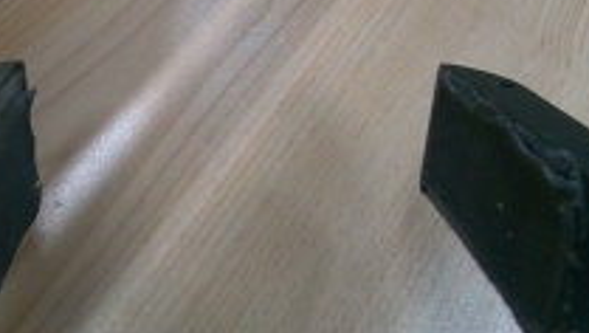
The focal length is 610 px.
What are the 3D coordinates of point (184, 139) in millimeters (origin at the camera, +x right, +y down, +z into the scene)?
(-22, -5, 122)

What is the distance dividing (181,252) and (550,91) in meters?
0.098

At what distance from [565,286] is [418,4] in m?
0.095

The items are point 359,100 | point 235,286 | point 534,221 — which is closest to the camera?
point 534,221

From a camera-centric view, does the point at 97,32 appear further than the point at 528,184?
Yes

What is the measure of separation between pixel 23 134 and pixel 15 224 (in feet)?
0.045

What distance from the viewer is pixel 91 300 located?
0.104 metres

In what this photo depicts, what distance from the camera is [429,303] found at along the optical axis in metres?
0.124

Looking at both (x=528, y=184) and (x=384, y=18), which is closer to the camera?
(x=528, y=184)

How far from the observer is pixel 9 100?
0.081 metres

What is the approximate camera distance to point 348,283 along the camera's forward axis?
120 mm

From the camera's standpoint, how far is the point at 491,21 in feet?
0.531

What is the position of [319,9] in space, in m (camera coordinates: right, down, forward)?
(0.006, -0.038, 0.147)

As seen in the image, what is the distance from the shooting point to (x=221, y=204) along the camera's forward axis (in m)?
0.119

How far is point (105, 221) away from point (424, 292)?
6.2 cm

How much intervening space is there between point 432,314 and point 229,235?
0.041 metres

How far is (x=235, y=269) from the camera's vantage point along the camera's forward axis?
0.114 metres

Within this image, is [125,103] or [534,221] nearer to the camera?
[534,221]

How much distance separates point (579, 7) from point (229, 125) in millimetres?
105

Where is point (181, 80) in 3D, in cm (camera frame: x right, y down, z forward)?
(-2.4, -1.8, 12.8)

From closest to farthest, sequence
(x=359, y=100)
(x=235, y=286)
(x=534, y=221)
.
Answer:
(x=534, y=221)
(x=235, y=286)
(x=359, y=100)

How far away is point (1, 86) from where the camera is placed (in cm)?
8.1

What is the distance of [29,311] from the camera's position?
0.100 meters
